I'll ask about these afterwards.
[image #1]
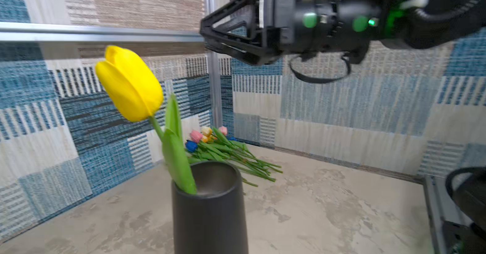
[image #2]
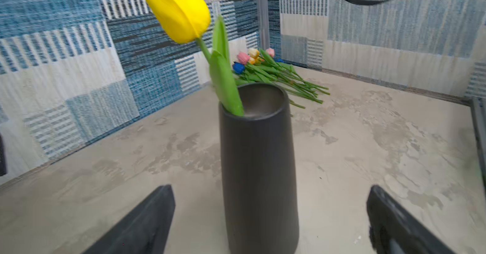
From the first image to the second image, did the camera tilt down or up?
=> down
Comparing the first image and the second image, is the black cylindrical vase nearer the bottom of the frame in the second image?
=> no
